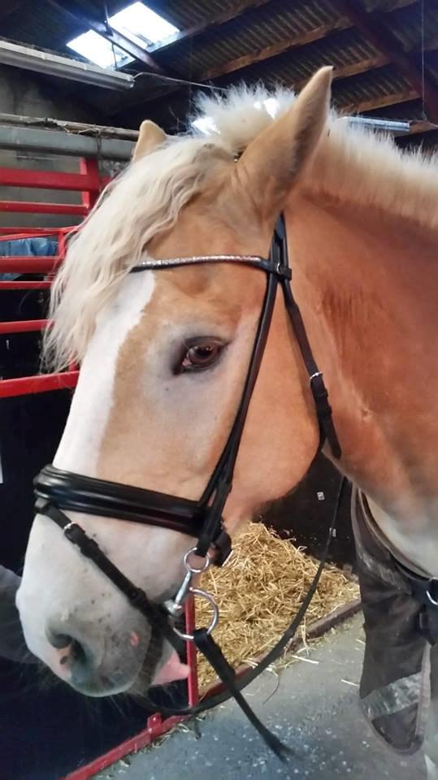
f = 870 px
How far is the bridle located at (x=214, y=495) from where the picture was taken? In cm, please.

About 101.1 cm from the camera.

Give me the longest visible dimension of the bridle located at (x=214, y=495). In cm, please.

Maybe 58.0 cm.

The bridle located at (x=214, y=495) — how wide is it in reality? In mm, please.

About 337 mm, judging by the image.

